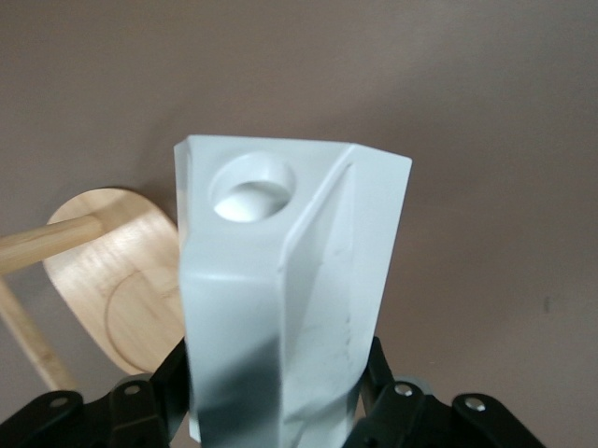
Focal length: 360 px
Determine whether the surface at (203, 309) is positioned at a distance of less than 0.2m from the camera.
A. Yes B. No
A. Yes
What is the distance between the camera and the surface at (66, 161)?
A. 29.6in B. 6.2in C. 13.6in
C. 13.6in
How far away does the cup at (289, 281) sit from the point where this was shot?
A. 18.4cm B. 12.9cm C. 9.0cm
C. 9.0cm
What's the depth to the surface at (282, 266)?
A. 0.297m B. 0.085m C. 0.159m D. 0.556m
B. 0.085m
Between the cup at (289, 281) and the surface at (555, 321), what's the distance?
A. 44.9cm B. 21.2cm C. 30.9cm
A. 44.9cm
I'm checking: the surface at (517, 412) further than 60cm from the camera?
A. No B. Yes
A. No
